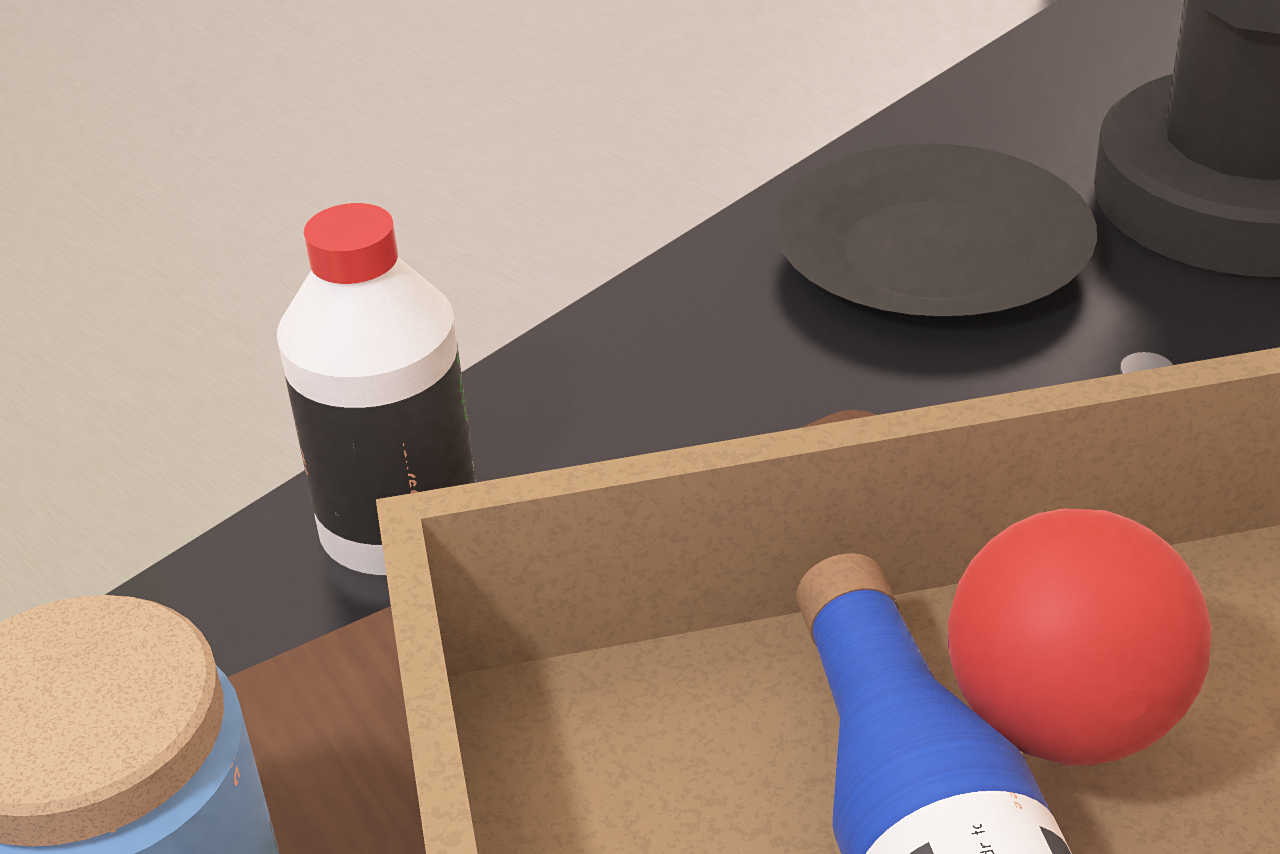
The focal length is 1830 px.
As for the plate @ x=935, y=229 and the spot at x=799, y=786, the farther away is the plate @ x=935, y=229.
The camera is separated from the bottle @ x=370, y=381 by 61.5 cm.
The spot at x=541, y=744 has a depth from the camera of 59.9 cm.
The photo places the spot at x=676, y=601 at a depth of 62.5 cm.
The estimated depth of the spot at x=677, y=421 from the camera is 73.3 cm.
In camera coordinates, the spot at x=742, y=472 has a depth of 59.5 cm.
The plate @ x=935, y=229 and the bottle @ x=370, y=381 are 31.7 cm apart.
